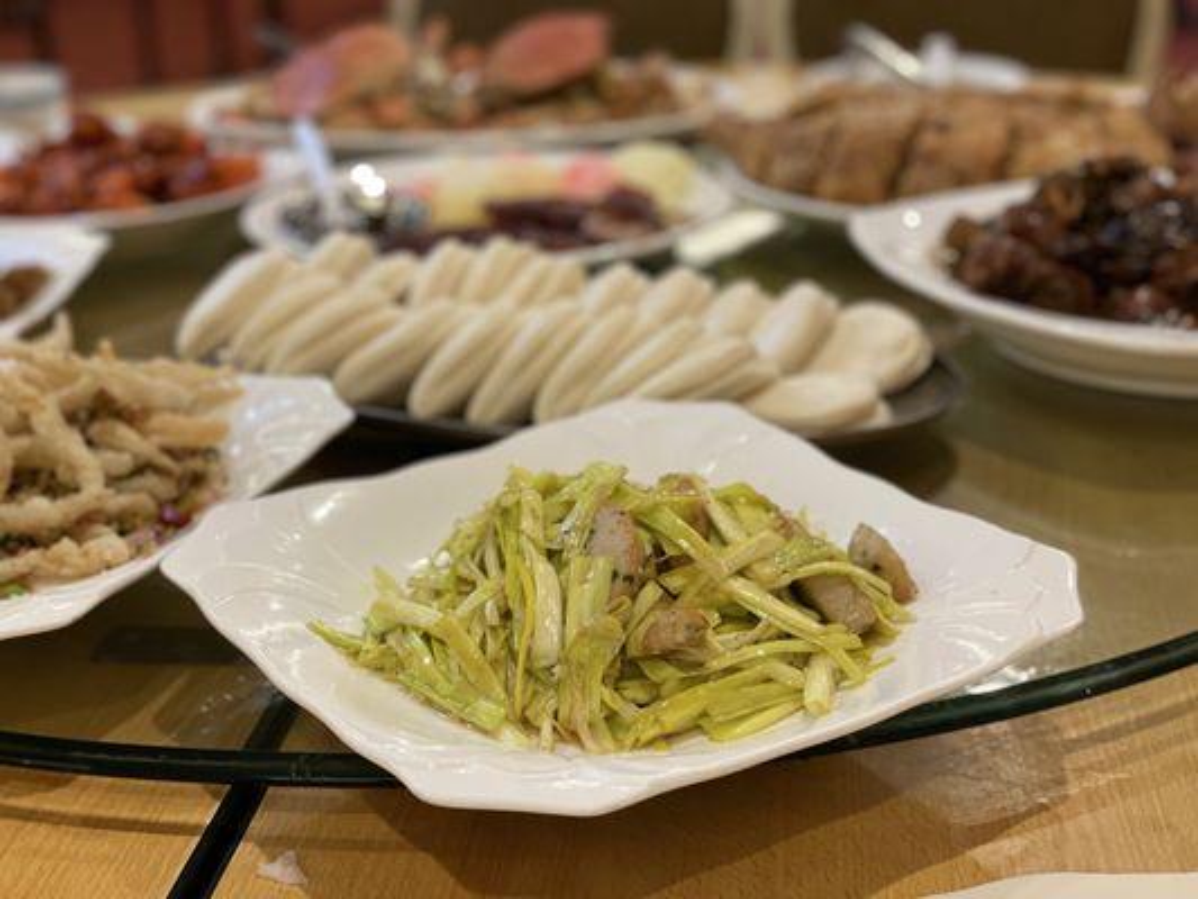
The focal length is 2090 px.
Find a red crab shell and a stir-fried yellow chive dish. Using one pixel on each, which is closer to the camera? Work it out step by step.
Red crab shell: pixel (340, 70), depth: about 152.4 cm
Stir-fried yellow chive dish: pixel (632, 612), depth: about 66.6 cm
Comparison: 66.6 < 152.4
Closer: stir-fried yellow chive dish
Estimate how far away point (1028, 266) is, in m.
0.925
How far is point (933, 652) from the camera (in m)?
0.650
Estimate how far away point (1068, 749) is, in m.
0.689
